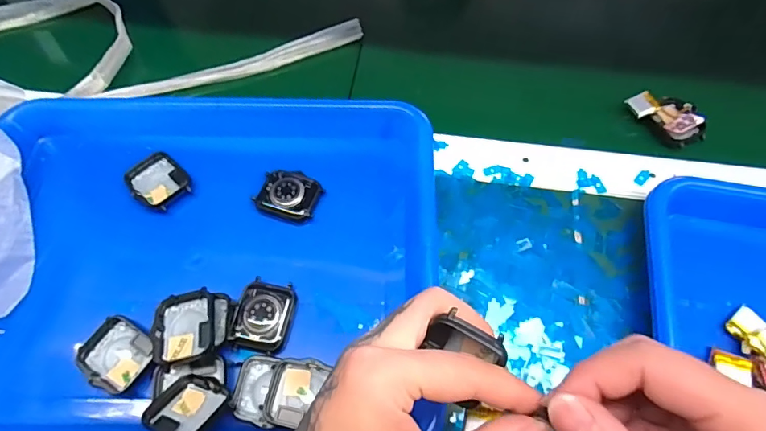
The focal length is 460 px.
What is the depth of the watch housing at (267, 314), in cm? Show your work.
Opposite edges: (273, 284), (257, 351)
True span: about 4.5 cm
Span in pixels = sqrt((273 - 257)^2 + (351 - 284)^2) = 69 px
Depth = focal length * true span / span in pixels = 460 * 4.5 / 69 = 30.0 cm
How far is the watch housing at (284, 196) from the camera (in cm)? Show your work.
Opposite edges: (263, 183), (315, 207)
True span: about 4.2 cm
Span in pixels = sqrt((315 - 263)^2 + (207 - 183)^2) = 57 px
Depth = focal length * true span / span in pixels = 460 * 4.2 / 57 = 33.9 cm
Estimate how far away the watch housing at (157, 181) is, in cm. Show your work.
Opposite edges: (135, 199), (180, 165)
True span: about 4.2 cm
Span in pixels = sqrt((180 - 135)^2 + (199 - 165)^2) = 56 px
Depth = focal length * true span / span in pixels = 460 * 4.2 / 56 = 34.5 cm
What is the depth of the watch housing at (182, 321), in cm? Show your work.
Opposite edges: (182, 293), (182, 362)
True span: about 4.3 cm
Span in pixels = 362 - 293 = 69 px
Depth = focal length * true span / span in pixels = 460 * 4.3 / 69 = 28.7 cm
